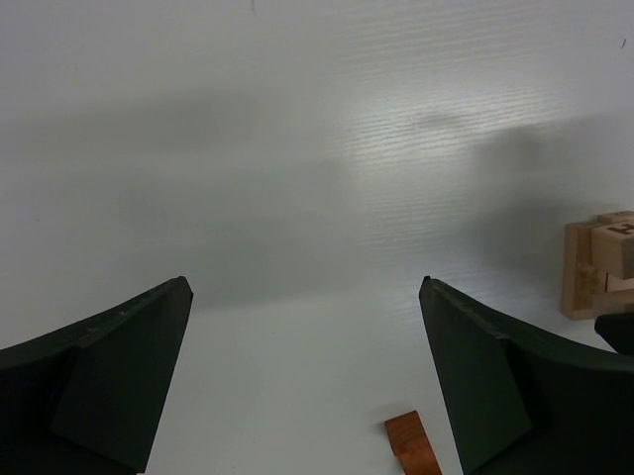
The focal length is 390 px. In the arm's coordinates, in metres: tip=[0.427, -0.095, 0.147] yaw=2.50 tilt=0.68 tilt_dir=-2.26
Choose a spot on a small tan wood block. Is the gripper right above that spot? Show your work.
Small tan wood block: pixel (584, 281)
Where the gripper would land: (304, 227)
Gap right in the picture ~ 0.210 m
Gap up in the picture ~ -0.044 m
Picture right, in the arm's axes = (cos(yaw), sin(yaw)) = (cos(2.50), sin(2.50)) = (-0.801, 0.598)
Picture up, in the arm's axes = (-sin(yaw), cos(yaw)) = (-0.598, -0.801)
Move = gap right * picture right + gap up * picture up = 0.210 * (-0.801, 0.598) + (-0.044) * (-0.598, -0.801) = (-0.142, 0.161) m
Goal = tip + move = (0.427, -0.095) + (-0.142, 0.161) = (0.285, 0.066) m
Distance to move = sqrt((-0.142)**2 + 0.161**2) = 0.215 m
Lined up (within 0.02 m)? 0.215 >= 0.02, so no
